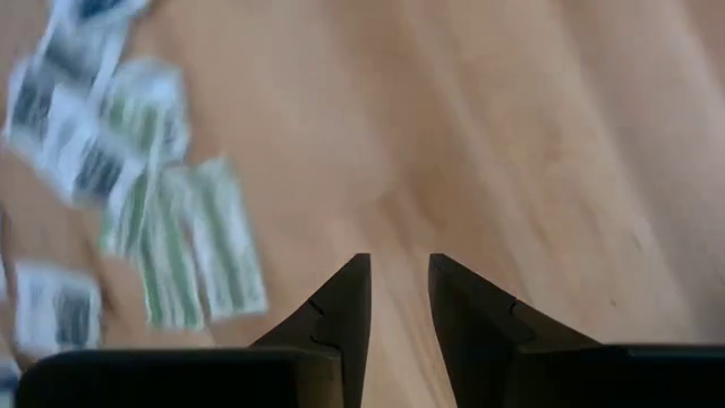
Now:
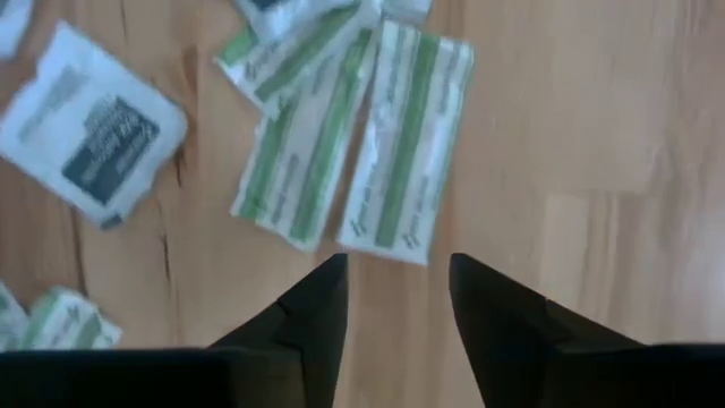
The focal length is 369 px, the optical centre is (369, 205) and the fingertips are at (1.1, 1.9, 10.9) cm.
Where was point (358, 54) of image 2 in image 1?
[161, 201]
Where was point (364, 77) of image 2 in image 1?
[173, 211]
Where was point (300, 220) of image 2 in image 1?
[187, 311]
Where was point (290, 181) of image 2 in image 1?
[169, 290]
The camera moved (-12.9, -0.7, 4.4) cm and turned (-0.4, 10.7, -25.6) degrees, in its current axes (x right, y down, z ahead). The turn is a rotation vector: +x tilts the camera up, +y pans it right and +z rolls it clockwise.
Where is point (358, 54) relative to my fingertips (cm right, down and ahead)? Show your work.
Match in image 1: (161, 201)
Lens distortion: small
Corrected for the turn = (161, 201) rotated by (0.4, -10.7, 25.6) degrees = (88, 80)
Parallax in x = 88 - 358 = -270 px
Pixels from centre = 88 - 369 = -281 px
Depth = (focal length × move right - pixels from centre × move ahead) / parallax = (369 × (-12.9) - (-281) × 4.4) / (-270) = (-4760.1 - (-1236.4)) / (-270) = -3523.7 / (-270) = 13.1 cm
Right of the camera = (x - centre x) × depth / focal length = (358 - 369) × 13.1 / 369 = -0.4 cm
Down from the camera = (y - centre y) × depth / focal length = (54 - 205) × 13.1 / 369 = -5.4 cm
From the fingertips = (right, down, depth) - fingertips = (-0.4, -5.4, 13.1) - (1.1, 1.9, 10.9) = (-1.5, -7.3, 2.2) cm
Is that point where the fingertips would close? no
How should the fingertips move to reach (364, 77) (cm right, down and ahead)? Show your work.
Match in image 1: (173, 211)
Lens distortion: small
Corrected for the turn = (173, 211) rotated by (0.4, -10.7, 25.6) degrees = (96, 96)
Parallax in x = 96 - 364 = -268 px
Pixels from centre = 96 - 369 = -273 px
Depth = (focal length × move right - pixels from centre × move ahead) / parallax = (369 × (-12.9) - (-273) × 4.4) / (-268) = (-4760.1 - (-1201.2)) / (-268) = -3558.9 / (-268) = 13.3 cm
Right of the camera = (x - centre x) × depth / focal length = (364 - 369) × 13.3 / 369 = -0.2 cm
Down from the camera = (y - centre y) × depth / focal length = (77 - 205) × 13.3 / 369 = -4.6 cm
From the fingertips = (right, down, depth) - fingertips = (-0.2, -4.6, 13.3) - (1.1, 1.9, 10.9) = (-1.3, -6.5, 2.4) cm
Is that point where the fingertips would close? no
